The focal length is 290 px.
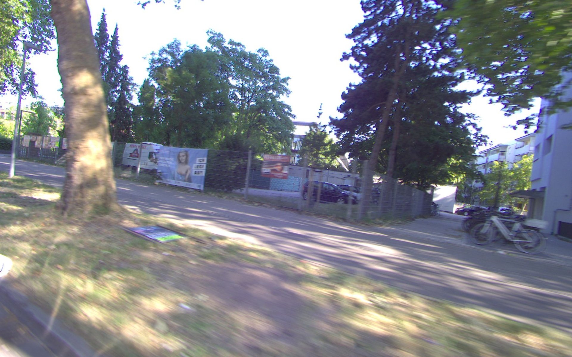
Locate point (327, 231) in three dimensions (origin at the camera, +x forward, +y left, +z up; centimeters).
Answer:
(734, -101, -109)

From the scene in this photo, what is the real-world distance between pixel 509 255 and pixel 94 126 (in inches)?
369

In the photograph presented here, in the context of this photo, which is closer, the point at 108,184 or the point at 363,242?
the point at 108,184

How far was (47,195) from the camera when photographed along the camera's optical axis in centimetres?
759

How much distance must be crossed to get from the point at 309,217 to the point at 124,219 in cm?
576

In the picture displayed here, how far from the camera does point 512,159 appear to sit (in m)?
60.1

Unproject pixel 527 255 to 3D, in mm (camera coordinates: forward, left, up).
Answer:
(7606, -6207, -1726)

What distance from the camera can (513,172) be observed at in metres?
50.6

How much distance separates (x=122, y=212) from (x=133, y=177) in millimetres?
12106

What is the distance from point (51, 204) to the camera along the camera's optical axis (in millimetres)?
6209

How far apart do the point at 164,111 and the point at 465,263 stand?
20.3 m

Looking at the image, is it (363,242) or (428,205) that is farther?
(428,205)

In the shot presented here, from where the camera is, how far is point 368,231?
325 inches

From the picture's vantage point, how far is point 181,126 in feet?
60.5

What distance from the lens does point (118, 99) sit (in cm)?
2960

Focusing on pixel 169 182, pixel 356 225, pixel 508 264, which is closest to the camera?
pixel 508 264

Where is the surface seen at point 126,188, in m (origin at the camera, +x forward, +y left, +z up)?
(11.63, 6.36, -0.09)

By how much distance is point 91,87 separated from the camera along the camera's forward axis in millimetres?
5236

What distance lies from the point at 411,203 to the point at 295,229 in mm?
13254

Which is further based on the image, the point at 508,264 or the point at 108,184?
the point at 508,264

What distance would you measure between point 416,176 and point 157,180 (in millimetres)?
19559

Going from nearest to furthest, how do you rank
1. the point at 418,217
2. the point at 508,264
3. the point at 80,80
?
the point at 80,80, the point at 508,264, the point at 418,217

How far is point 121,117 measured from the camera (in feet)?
98.6
